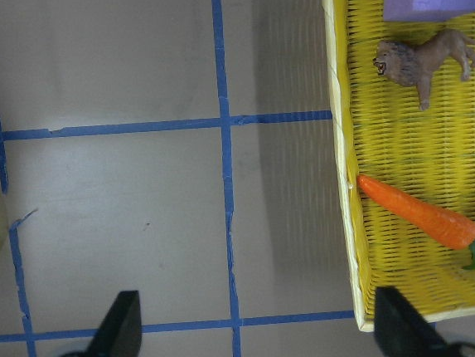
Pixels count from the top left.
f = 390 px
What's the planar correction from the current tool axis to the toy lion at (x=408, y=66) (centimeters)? Move the gripper 16.1 centimeters right and 12.4 centimeters up.
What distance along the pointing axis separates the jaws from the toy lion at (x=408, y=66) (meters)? 0.225 meters.
